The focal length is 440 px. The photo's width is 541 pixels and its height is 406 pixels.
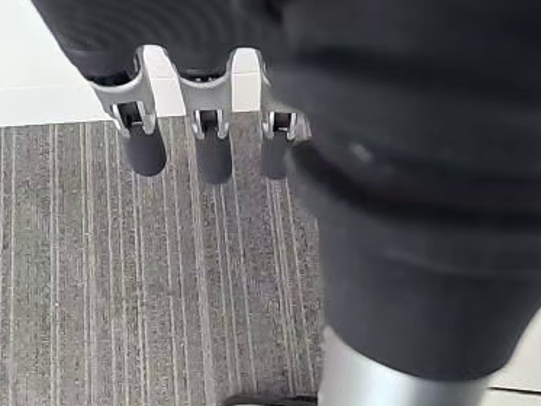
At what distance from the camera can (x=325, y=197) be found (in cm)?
6.2

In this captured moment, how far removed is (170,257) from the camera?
1.992ft

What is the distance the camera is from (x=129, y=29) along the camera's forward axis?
0.253 feet

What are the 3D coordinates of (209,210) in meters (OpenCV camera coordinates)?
(-0.086, 0.012, 0.627)

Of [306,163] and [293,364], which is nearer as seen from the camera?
[306,163]

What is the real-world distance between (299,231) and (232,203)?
0.341 ft

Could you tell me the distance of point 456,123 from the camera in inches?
1.95

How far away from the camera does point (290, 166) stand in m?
0.07

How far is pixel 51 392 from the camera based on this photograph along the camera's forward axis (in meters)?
0.55

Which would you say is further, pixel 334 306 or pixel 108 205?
pixel 108 205

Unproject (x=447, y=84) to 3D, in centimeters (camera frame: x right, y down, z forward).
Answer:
(2.0, -1.3, 4.8)

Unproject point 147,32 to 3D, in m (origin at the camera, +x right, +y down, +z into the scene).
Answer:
(-0.021, -0.029, 0.077)

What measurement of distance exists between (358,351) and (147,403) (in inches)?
22.37

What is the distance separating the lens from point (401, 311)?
0.208 feet

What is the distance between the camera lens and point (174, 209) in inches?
24.55

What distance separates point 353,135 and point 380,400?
0.148ft

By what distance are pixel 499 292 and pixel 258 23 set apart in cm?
5.0

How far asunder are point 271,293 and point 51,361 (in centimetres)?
29.4

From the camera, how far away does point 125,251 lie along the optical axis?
1.985 feet

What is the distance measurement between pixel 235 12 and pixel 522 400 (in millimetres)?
358
